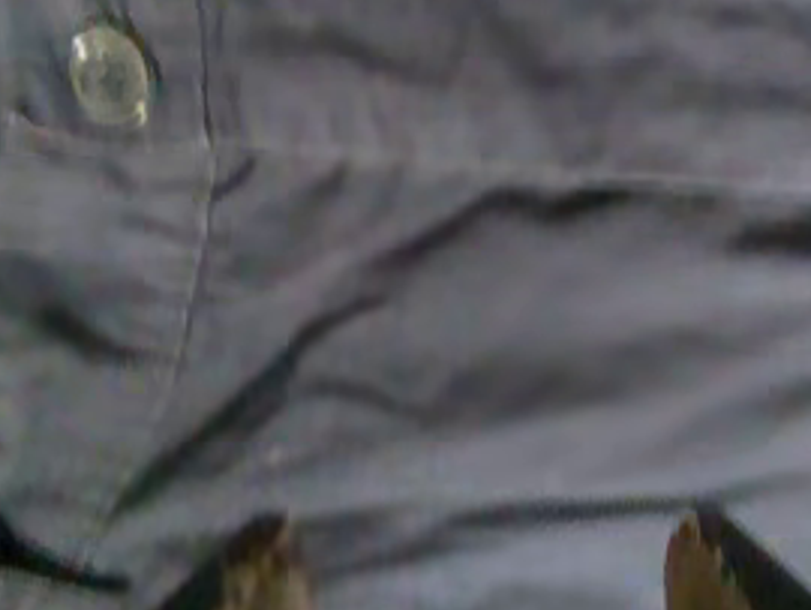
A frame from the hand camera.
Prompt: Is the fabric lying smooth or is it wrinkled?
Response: Wrinkled, with creases

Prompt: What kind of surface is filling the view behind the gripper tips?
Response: Grey fabric

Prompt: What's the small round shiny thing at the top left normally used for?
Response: It's used to fasten a piece of clothing closed.

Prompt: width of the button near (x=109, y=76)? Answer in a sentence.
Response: The span of the button near (x=109, y=76) from edge to edge is 1.5 cm.

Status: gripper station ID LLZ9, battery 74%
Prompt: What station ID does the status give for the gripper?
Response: LLZ9

